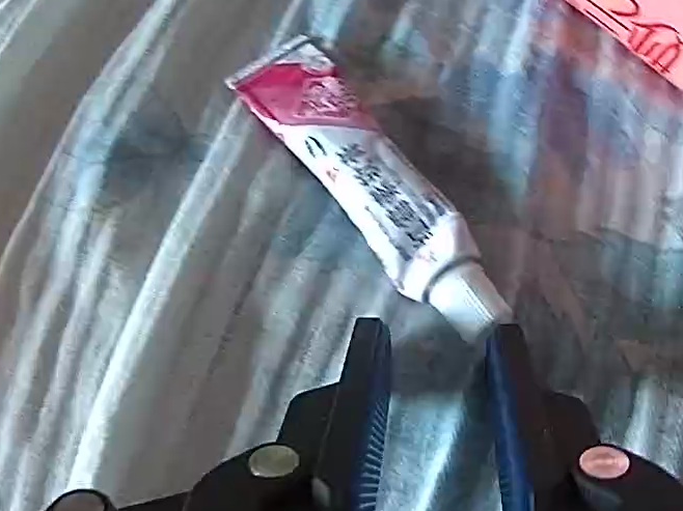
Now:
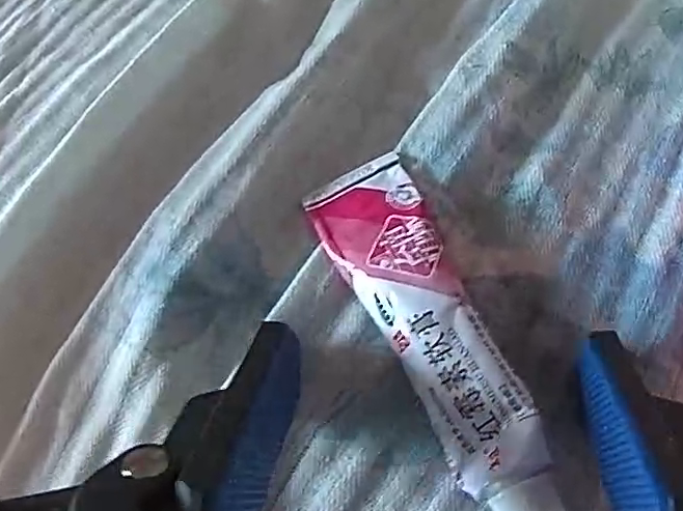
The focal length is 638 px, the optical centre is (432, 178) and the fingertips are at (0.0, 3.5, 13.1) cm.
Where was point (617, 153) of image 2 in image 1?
[469, 0]
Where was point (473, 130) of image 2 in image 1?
out of view
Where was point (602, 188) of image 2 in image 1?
[461, 26]
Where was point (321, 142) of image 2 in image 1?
[218, 20]
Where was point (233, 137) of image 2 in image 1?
[143, 28]
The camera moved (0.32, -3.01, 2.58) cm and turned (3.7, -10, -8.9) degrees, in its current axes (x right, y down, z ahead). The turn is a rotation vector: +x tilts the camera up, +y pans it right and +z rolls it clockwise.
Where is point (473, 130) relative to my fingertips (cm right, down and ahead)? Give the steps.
Match in image 1: out of view, so can't triangulate
Depth ~ 15.5 cm
Right of the camera = (x - centre x) * depth / focal length = (473 - 432) * 15.5 / 638 = 1.0 cm
Down from the camera = (y - centre y) * depth / focal length = (130 - 178) * 15.5 / 638 = -1.2 cm
Offset = (right, down, depth) - fingertips = (1.0, -1.2, 15.5) - (0.0, 3.5, 13.1) = (1.0, -4.7, 2.4) cm
Between the fingers? no
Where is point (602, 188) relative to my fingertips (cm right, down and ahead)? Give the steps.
Match in image 1: (461, 26)
Lens distortion: small
With the camera's turn undone = (461, 26) rotated by (-3.7, 10, 8.9) degrees = (594, 81)
Parallax in y = 81 - 188 = -107 px
Pixels from centre = 81 - 178 = -97 px
Depth = (focal length * move down - pixels from centre * move ahead) / parallax = (638 * (-3.01) - (-97) * 2.58) / (-107) = (-1920.38 - (-250.26)) / (-107) = -1670.12 / (-107) = 15.6 cm
Right of the camera ~ 4.3 cm
Down from the camera ~ 0.2 cm
Offset = (right, down, depth) - fingertips = (4.3, 0.2, 15.6) - (0.0, 3.5, 13.1) = (4.3, -3.3, 2.5) cm
Between the fingers? no
